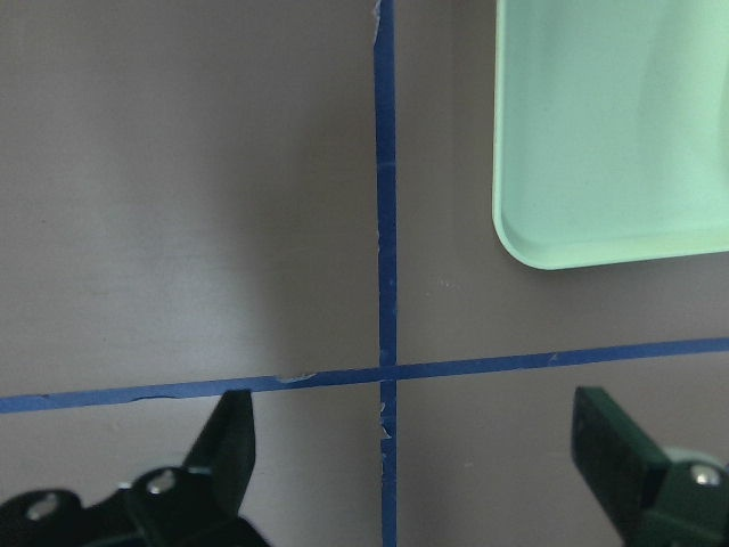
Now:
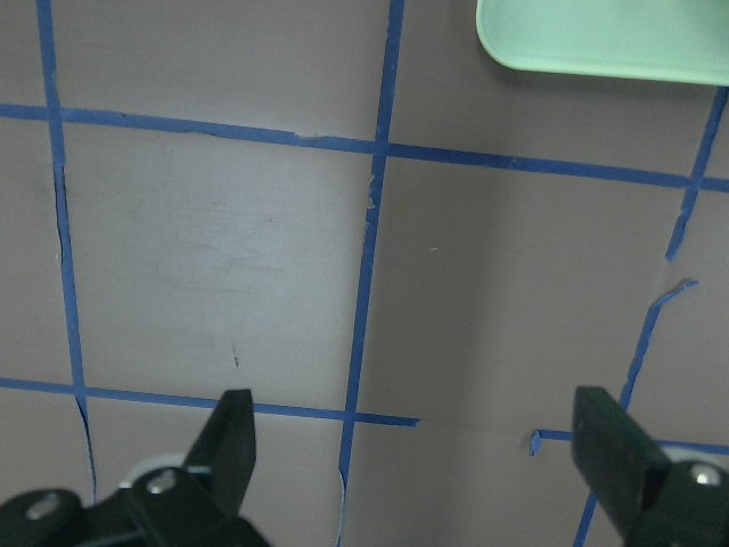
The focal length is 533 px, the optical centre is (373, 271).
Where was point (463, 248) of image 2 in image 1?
[502, 458]
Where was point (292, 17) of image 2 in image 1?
[250, 248]
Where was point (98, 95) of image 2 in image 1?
[4, 379]
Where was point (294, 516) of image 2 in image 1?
out of view
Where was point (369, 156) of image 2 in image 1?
[375, 384]
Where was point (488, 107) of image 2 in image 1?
[516, 307]
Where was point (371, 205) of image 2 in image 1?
[386, 435]
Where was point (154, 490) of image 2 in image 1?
on the gripper
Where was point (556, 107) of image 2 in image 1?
[599, 292]
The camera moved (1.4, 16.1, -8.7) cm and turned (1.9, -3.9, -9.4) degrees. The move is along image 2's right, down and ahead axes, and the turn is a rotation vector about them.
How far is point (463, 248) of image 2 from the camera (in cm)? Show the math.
Match in image 1: (502, 458)
Lens distortion: small
Corrected for the turn = (502, 458) rotated by (-1.9, 3.9, 9.4) degrees = (508, 504)
Disparity in y = 504 - 248 = 256 px
Pixels from centre = 504 - 271 = 233 px
Depth = (focal length * move down - pixels from centre * move ahead) / disparity = (533 * 16.1 - 233 * (-8.7)) / 256 = (8581.3 - (-2027.1)) / 256 = 10608.4 / 256 = 41.4 cm
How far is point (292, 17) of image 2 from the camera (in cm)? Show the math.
Match in image 1: (250, 248)
Lens distortion: small
Corrected for the turn = (250, 248) rotated by (-1.9, 3.9, 9.4) degrees = (292, 249)
Disparity in y = 249 - 17 = 232 px
Pixels from centre = 249 - 271 = -22 px
Depth = (focal length * move down - pixels from centre * move ahead) / disparity = (533 * 16.1 - (-22) * (-8.7)) / 232 = (8581.3 - 191.4) / 232 = 8389.9 / 232 = 36.2 cm
